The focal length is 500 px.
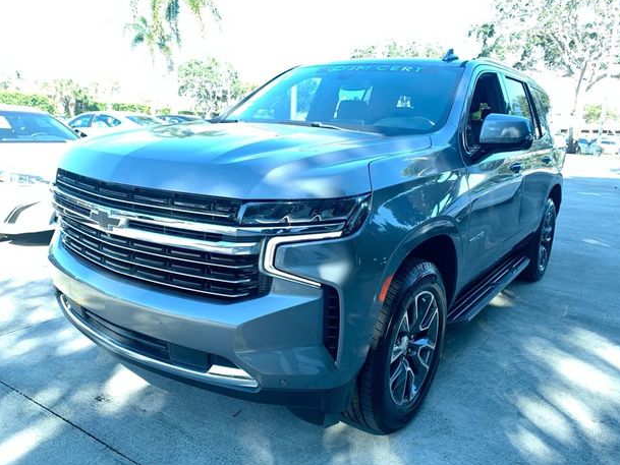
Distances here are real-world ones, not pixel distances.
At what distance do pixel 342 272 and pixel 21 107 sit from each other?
22.6 feet

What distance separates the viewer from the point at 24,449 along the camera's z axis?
235 cm

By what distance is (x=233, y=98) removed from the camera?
69.2 metres

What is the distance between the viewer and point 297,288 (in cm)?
189

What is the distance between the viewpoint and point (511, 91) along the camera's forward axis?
13.3ft

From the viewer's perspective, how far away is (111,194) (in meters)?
2.19

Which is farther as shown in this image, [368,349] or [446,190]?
[446,190]

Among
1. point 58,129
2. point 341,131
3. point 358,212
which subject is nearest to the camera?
point 358,212

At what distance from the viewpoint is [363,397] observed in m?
2.27

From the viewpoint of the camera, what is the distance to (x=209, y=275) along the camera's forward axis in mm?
1963

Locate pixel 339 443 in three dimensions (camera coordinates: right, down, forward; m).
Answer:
(0.15, 1.05, 2.49)

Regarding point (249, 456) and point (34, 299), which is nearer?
point (249, 456)

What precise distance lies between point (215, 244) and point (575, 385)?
8.38 ft

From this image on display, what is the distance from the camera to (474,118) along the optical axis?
329cm

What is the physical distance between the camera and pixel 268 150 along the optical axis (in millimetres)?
2183

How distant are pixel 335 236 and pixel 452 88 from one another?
171cm

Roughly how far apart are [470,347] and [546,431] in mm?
1003

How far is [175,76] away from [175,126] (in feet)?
77.6

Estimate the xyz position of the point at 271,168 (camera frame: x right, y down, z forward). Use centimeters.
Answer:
(-15, -25, 195)

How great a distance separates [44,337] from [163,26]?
21.8 metres

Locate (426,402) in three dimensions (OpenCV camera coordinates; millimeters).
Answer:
(667, 978, 2880)

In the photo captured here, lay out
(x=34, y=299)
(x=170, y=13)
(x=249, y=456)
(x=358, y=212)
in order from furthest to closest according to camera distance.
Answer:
(x=170, y=13)
(x=34, y=299)
(x=249, y=456)
(x=358, y=212)

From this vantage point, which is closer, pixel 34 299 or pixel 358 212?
pixel 358 212
